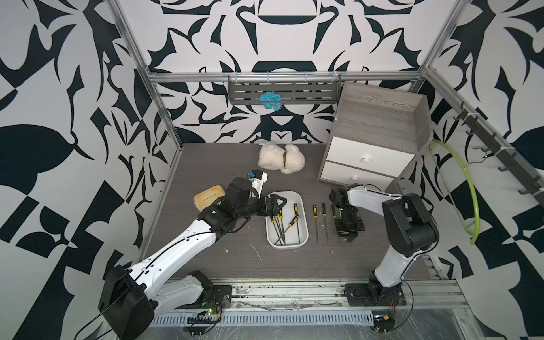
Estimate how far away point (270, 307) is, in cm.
73.6
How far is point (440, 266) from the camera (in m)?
0.867
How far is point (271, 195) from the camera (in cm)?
67.6
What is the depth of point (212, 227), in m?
0.526
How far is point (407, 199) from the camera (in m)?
0.547
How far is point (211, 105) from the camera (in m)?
1.073
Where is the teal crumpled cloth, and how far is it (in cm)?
(270, 99), 92.5 cm
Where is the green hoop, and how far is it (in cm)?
(475, 239), 65.4 cm
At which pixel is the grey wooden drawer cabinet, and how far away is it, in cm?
(376, 135), 82.3 cm
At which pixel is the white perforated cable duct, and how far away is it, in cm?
(345, 316), 71.9 cm
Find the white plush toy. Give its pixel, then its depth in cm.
(289, 159), 105.0 cm
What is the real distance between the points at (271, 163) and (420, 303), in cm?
76.7
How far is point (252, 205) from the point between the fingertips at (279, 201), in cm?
14.0
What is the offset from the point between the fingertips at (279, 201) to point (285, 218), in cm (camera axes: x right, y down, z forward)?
3.3, 10.4, 18.7
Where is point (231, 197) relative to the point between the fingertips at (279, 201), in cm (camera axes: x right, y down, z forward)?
-13.4, -4.0, -18.0
